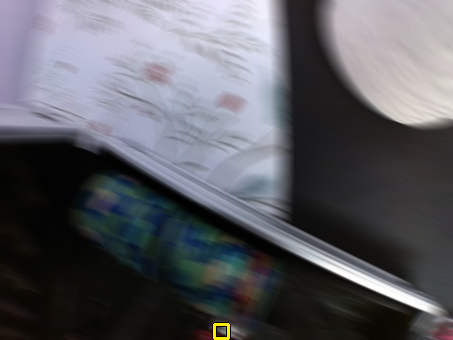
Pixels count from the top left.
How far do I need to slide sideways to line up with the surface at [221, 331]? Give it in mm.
Left by 2 mm.

